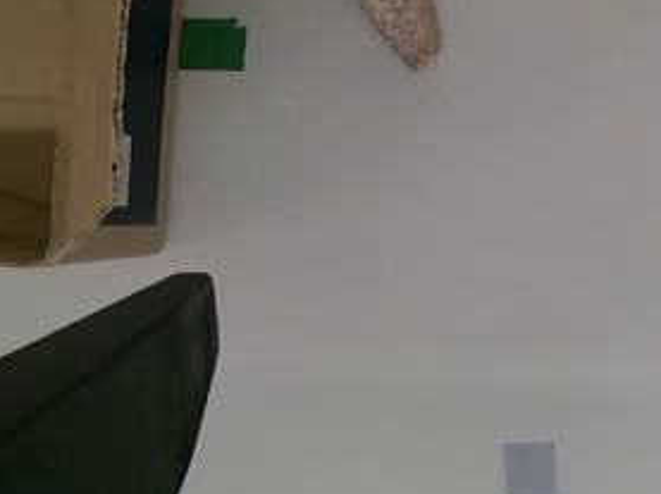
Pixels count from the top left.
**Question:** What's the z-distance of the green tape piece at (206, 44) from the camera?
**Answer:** Roughly 43.8 centimetres.

